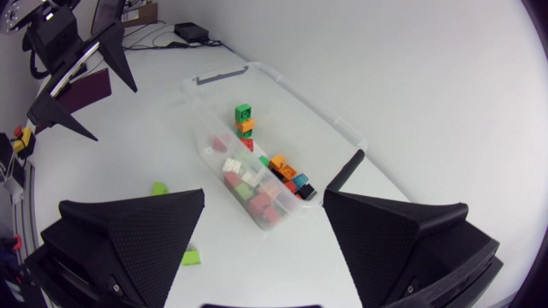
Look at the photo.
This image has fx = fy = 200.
How much farther into the scene does the spot at (153, 92) lie than the container at (337, 128) (cm)? Number only. -> 20.8
At what distance from the camera does the spot at (232, 49) appear (cm)? Number only. -> 84.6
Okay, the spot at (139, 134) versus the spot at (208, 147): which one's closer to the camera? -> spot at (208, 147)
Nearer to camera: the spot at (277, 80), or the spot at (198, 229)? -> spot at (198, 229)
Depth of the spot at (319, 87) from the viewer (cm)? Number only. -> 59.5
